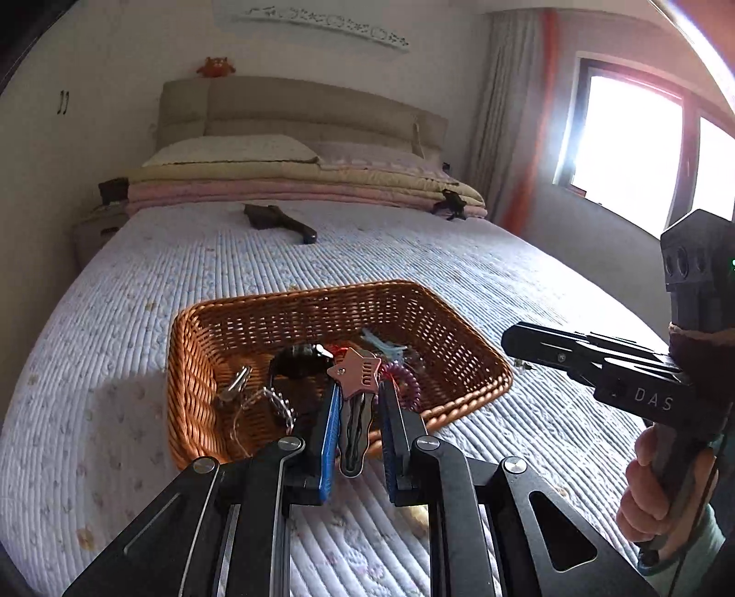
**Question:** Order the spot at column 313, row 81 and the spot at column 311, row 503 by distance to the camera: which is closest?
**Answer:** The spot at column 311, row 503.

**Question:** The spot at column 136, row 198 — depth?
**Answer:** Around 70.9 cm.

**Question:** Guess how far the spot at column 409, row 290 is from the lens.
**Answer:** Around 35.1 cm.

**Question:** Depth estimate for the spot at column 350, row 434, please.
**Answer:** Around 10.9 cm.

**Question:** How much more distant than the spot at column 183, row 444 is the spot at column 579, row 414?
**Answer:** Around 15.1 cm.

